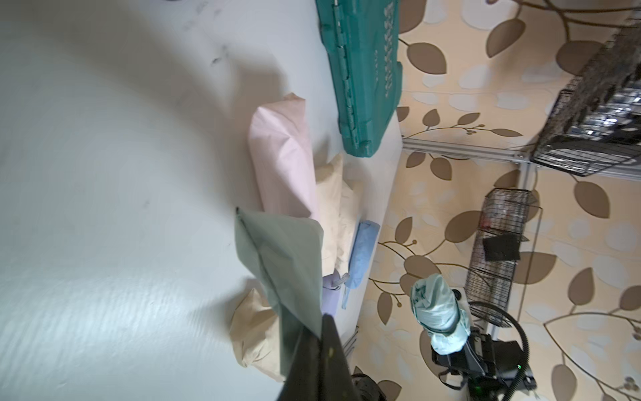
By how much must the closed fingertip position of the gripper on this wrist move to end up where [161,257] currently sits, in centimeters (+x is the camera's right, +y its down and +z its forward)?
(-11.6, -1.1, 6.8)

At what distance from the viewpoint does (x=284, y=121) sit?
0.580 feet

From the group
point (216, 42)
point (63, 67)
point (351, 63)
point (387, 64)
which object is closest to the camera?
point (63, 67)

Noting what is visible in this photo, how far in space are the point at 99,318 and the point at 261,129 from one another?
157 millimetres

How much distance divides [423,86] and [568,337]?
79.5cm

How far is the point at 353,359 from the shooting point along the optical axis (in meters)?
0.883

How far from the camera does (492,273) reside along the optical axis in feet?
2.250

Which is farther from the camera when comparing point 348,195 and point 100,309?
point 348,195

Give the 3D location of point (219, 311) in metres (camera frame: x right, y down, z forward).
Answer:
(-0.101, 0.105, 0.223)

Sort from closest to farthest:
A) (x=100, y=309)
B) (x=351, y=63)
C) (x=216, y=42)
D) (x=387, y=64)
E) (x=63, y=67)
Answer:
1. (x=63, y=67)
2. (x=100, y=309)
3. (x=216, y=42)
4. (x=351, y=63)
5. (x=387, y=64)

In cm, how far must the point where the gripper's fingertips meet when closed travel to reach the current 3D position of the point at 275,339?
17.4

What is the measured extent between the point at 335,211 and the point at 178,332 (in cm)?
21.4

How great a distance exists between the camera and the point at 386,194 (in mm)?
801

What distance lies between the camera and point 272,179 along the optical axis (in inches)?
8.16

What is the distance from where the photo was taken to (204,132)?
17.0 cm

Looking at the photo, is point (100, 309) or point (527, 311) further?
point (527, 311)

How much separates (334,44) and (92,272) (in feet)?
0.963

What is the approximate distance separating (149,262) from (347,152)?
31.7 cm

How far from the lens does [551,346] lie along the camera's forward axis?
656mm

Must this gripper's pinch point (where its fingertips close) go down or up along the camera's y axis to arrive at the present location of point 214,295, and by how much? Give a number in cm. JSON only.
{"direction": "down", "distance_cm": 3.5}

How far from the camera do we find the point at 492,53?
44.7 centimetres

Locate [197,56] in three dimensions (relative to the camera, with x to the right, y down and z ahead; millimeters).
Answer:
(-85, -93, 155)

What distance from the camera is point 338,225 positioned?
1.144 feet

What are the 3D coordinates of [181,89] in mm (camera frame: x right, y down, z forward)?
(-93, -70, 150)

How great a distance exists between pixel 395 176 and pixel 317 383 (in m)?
0.941

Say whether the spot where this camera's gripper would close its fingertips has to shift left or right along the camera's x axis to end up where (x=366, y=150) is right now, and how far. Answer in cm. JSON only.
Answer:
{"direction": "right", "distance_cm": 7.5}

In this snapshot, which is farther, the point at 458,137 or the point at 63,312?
the point at 458,137
